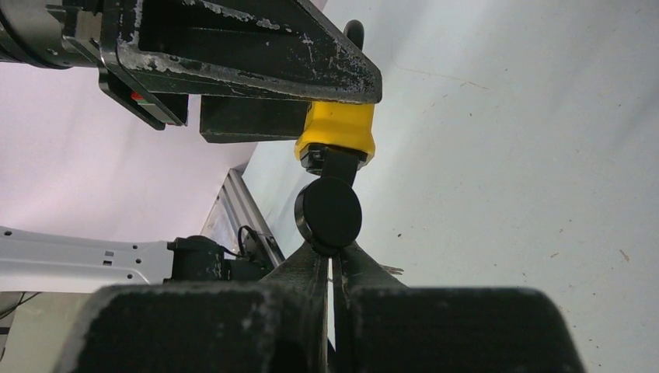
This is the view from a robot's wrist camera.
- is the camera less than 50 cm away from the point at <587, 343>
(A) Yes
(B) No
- (A)
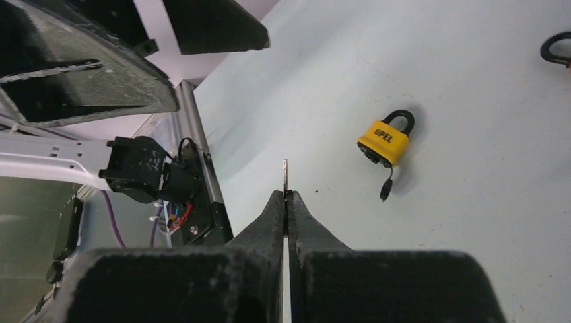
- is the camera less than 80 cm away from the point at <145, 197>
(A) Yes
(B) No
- (A)
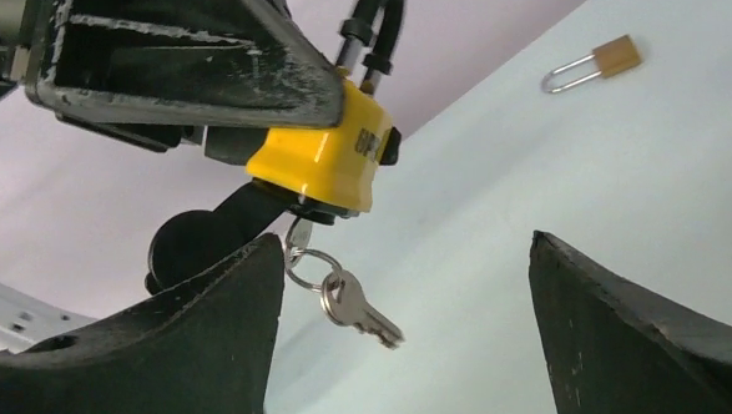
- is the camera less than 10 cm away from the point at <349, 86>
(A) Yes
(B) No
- (B)
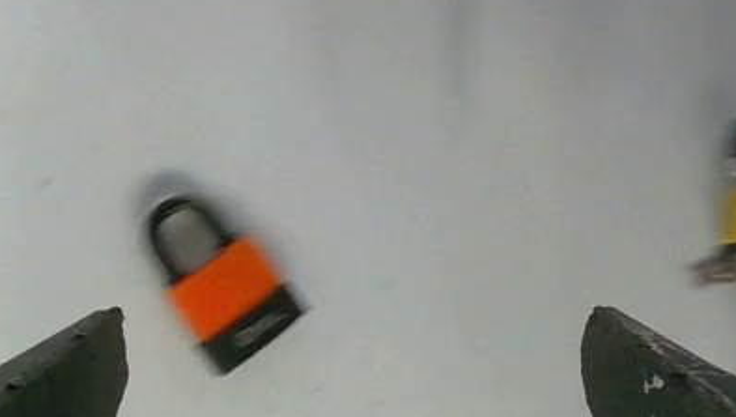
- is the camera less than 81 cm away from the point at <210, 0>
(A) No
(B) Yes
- (B)
